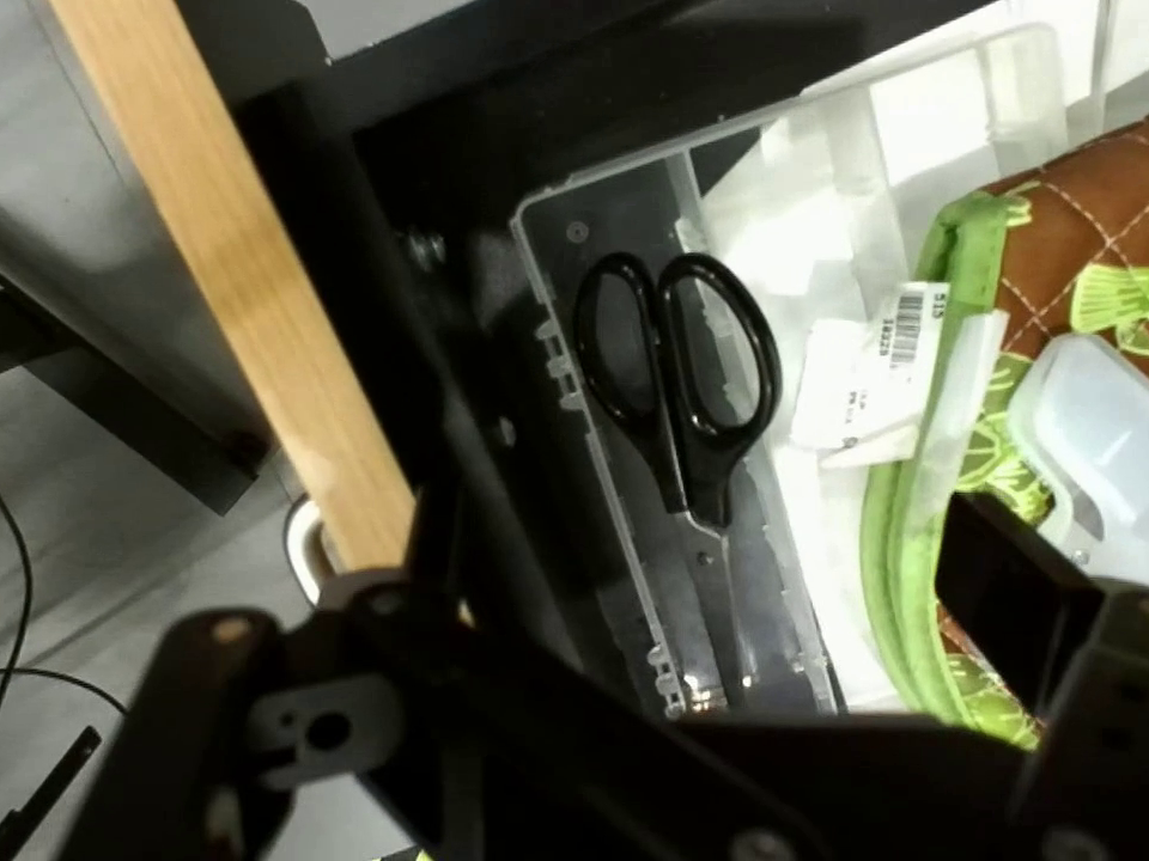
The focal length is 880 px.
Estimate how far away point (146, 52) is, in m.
0.15
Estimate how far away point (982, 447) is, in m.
0.20
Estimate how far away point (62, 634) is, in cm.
116.3
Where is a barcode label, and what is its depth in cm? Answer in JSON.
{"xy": [909, 312], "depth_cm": 19.6}
